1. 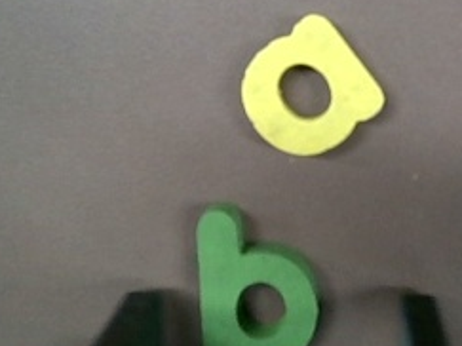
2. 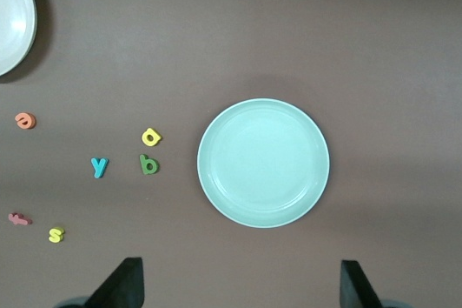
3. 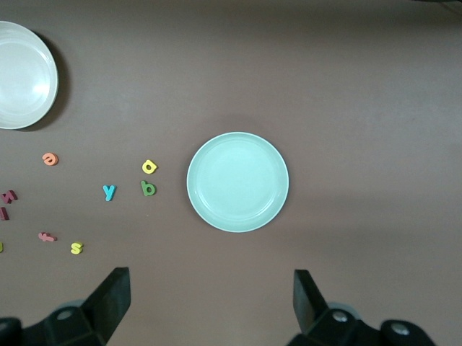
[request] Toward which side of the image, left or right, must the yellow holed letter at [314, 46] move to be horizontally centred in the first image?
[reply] left
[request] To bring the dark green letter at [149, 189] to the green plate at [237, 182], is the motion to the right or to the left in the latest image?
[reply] right
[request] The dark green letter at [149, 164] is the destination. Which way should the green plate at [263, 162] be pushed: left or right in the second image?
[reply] left
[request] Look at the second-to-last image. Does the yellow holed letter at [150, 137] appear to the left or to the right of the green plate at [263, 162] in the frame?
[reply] left
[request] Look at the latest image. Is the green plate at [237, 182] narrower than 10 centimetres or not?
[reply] no
